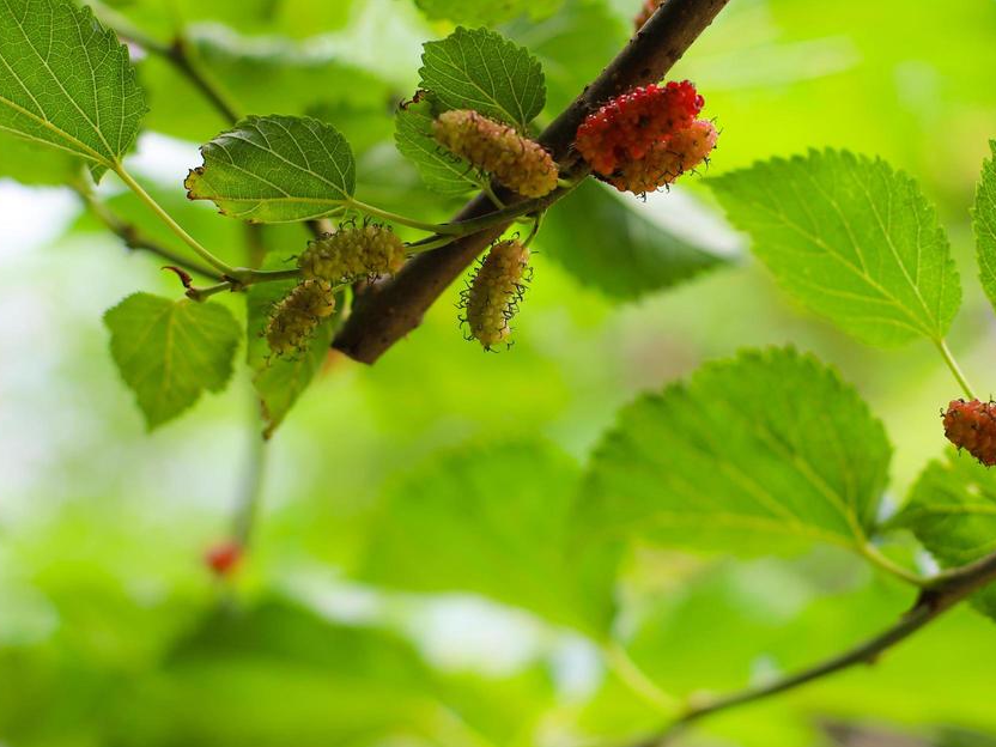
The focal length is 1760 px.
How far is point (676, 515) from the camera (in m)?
0.359
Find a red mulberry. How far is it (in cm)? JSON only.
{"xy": [647, 137], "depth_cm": 24.3}
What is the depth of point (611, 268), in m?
0.364
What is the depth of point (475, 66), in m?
0.255
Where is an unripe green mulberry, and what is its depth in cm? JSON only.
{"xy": [497, 152], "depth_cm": 24.2}
